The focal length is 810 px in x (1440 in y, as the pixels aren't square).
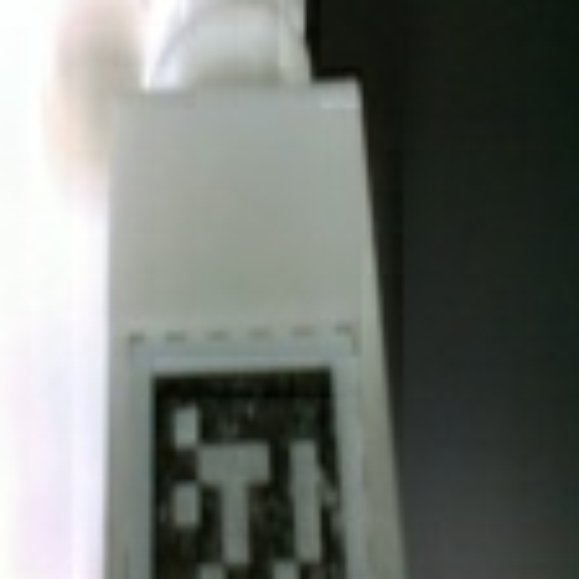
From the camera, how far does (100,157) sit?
0.681 feet

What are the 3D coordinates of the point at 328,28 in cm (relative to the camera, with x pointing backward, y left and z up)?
(-21.5, -1.0, 3.8)

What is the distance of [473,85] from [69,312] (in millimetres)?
114

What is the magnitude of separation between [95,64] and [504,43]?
109 mm

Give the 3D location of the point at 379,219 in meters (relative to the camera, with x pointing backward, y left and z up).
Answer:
(-0.231, -0.025, 0.011)

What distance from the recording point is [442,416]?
25.2 centimetres

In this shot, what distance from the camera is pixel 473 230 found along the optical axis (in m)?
0.239

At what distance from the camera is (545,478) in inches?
10.48

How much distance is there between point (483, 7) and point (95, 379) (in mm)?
119

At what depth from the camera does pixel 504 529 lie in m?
0.268

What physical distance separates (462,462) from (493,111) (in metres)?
0.063

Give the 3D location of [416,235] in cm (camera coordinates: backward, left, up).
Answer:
(-23.5, -3.5, 0.9)

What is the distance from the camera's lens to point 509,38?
22.7 centimetres

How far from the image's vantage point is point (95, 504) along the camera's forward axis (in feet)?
0.761

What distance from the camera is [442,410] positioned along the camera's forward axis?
252 millimetres

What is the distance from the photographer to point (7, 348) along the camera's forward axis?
21.4cm
